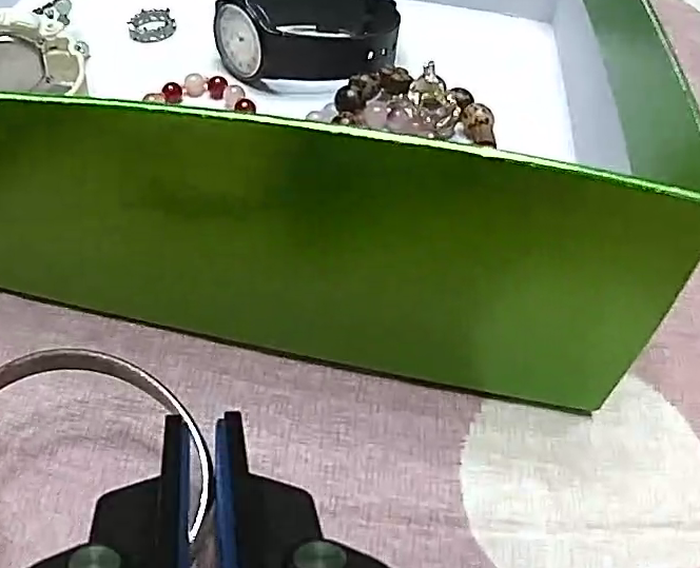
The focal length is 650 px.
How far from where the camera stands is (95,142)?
0.117 m

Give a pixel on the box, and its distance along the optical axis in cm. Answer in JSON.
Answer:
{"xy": [216, 217], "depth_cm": 12.8}

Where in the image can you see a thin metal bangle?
(58, 365)

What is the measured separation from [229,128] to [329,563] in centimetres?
7.3

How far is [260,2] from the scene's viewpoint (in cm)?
24.4

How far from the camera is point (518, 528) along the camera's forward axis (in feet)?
0.459

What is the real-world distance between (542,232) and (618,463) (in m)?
0.073

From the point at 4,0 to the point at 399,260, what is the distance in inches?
10.55

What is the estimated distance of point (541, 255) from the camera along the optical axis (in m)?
0.120

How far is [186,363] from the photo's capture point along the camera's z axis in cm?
16.1

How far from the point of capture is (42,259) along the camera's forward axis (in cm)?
15.1

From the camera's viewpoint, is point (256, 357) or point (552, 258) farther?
point (256, 357)

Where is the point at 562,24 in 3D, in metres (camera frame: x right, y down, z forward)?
(0.096, -0.108, 0.254)

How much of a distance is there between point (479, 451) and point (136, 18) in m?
0.230

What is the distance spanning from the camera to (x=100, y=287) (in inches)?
6.12

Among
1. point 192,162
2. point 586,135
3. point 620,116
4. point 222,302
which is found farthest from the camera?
point 586,135

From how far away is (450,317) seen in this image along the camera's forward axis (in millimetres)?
140

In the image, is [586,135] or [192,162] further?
[586,135]

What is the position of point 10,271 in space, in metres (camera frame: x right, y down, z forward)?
(-0.091, -0.003, 0.158)
